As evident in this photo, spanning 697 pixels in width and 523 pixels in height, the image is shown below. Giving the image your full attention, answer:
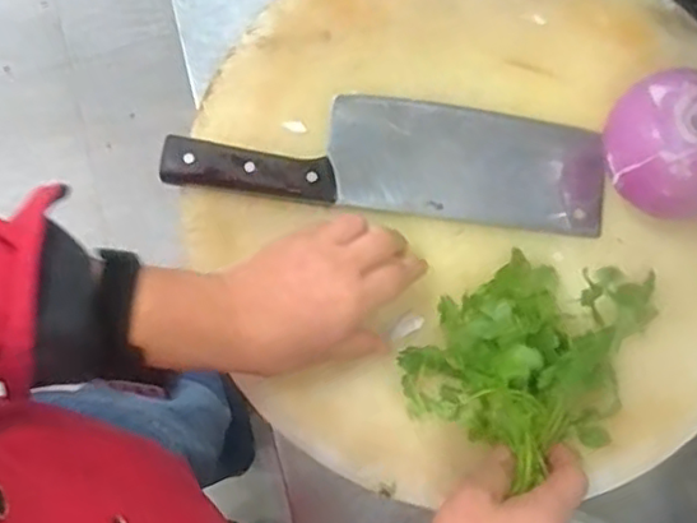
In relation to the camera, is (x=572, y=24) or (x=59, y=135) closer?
(x=572, y=24)

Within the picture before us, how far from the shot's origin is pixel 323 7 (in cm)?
56.6

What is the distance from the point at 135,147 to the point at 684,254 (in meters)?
1.177

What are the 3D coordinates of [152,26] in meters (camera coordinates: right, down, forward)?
(-0.419, -0.503, 1.633)

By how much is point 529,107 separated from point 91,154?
1121mm

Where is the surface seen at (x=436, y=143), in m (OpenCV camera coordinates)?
(0.063, -0.084, 0.540)

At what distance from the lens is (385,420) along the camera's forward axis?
50.0 cm

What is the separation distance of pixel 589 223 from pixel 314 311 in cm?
22.4

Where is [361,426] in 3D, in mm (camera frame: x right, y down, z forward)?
(9, 109, 501)

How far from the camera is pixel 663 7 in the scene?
567mm

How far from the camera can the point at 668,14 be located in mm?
566

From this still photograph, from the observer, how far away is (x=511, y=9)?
22.29 inches

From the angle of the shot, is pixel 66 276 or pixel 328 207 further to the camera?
pixel 328 207

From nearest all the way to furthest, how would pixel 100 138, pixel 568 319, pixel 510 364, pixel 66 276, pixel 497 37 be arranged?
pixel 66 276 < pixel 510 364 < pixel 568 319 < pixel 497 37 < pixel 100 138

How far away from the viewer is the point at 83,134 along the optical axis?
1.481m

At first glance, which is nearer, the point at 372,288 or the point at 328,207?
the point at 372,288

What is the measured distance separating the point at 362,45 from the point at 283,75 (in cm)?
6.4

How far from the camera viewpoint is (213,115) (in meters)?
0.542

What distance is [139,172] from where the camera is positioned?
1.482 meters

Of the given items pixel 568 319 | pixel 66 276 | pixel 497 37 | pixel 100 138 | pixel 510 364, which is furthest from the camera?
pixel 100 138

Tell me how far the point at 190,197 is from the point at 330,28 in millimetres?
163

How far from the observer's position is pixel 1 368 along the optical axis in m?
0.383

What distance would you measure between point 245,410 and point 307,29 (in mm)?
905
